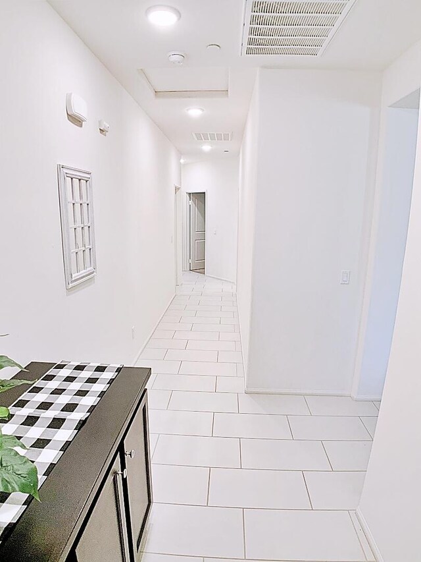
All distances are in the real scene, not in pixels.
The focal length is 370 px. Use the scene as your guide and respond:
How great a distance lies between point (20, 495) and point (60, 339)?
1162 mm

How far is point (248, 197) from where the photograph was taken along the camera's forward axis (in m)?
3.81

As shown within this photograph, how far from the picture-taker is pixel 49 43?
1822 mm

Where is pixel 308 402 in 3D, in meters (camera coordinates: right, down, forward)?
(0.82, 1.02, 3.05)

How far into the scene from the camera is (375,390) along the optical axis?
3.09m

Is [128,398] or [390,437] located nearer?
[128,398]

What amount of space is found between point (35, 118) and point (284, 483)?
2.35 m

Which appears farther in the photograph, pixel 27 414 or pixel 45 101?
pixel 45 101

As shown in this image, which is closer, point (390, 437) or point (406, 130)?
point (390, 437)

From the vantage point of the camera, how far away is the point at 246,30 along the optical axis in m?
2.05

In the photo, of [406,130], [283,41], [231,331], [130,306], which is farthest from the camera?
[231,331]

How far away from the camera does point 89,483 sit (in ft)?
3.17

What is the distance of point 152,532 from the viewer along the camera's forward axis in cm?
180

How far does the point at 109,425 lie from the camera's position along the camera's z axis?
120 centimetres

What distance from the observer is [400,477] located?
1.55 meters

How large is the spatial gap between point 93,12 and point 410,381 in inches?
92.4

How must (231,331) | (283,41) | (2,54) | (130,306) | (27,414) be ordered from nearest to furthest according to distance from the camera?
(27,414), (2,54), (283,41), (130,306), (231,331)

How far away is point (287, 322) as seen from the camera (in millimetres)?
3076

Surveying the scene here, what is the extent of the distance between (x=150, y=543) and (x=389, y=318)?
2313 millimetres

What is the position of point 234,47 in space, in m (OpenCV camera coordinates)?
(0.15, -1.46, 2.28)

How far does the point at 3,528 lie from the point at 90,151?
84.3 inches

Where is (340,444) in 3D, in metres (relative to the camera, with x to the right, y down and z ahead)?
(0.89, 1.12, 2.51)

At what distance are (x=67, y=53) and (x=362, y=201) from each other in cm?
223
